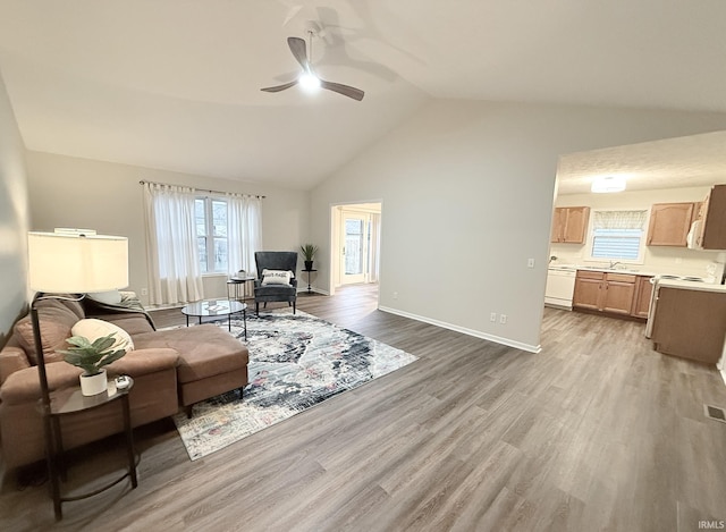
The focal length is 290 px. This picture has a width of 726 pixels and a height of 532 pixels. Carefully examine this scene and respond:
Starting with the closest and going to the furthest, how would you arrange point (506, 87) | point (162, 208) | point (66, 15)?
point (66, 15)
point (506, 87)
point (162, 208)

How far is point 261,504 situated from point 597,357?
13.3ft

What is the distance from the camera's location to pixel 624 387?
293 cm

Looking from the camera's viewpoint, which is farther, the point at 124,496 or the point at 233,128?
the point at 233,128

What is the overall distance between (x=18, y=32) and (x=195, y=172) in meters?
3.02

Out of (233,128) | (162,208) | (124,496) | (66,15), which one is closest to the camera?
(124,496)

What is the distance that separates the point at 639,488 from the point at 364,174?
17.4 ft

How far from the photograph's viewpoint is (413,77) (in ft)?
11.2

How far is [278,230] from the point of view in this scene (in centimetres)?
668

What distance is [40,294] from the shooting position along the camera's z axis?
258 cm

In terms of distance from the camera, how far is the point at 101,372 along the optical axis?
161cm

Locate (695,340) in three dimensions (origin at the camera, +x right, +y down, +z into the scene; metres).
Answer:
(4.16, 0.93, 3.60)

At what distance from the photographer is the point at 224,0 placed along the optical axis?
2281 mm

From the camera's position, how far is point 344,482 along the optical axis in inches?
67.5

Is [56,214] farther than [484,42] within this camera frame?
Yes

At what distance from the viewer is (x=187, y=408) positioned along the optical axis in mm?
2234

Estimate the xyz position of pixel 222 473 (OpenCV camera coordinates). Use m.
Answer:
(-0.85, 1.26, 1.75)

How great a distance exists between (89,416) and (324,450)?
4.75ft

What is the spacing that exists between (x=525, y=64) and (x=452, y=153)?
1.80m

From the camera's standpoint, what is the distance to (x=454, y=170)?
170 inches

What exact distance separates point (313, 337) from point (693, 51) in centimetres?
421

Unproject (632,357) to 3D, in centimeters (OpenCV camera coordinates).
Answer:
(342, 117, 366)

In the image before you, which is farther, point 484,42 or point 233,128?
point 233,128
